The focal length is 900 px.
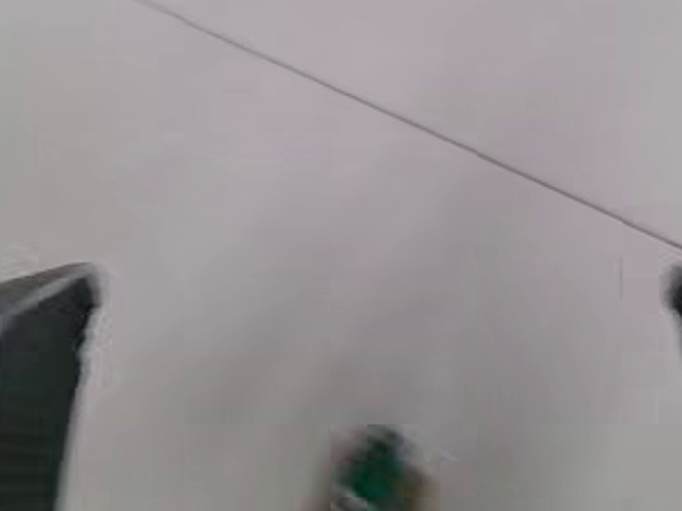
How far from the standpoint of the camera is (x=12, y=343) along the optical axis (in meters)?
0.075

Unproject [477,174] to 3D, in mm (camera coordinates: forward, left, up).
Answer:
(273, -42, 25)

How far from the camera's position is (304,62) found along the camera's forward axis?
311 millimetres

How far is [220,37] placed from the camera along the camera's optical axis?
1.068 ft

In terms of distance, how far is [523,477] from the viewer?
21.0 cm

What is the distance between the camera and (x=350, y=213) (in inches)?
10.53

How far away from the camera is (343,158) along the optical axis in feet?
0.922

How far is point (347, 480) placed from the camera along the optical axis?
209 mm

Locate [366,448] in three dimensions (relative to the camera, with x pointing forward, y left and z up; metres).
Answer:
(0.213, -0.006, -0.046)

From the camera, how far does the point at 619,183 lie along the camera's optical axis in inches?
10.53

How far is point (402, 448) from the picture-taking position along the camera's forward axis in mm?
213

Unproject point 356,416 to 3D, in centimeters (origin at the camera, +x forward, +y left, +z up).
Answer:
(22.4, -0.4, -4.0)
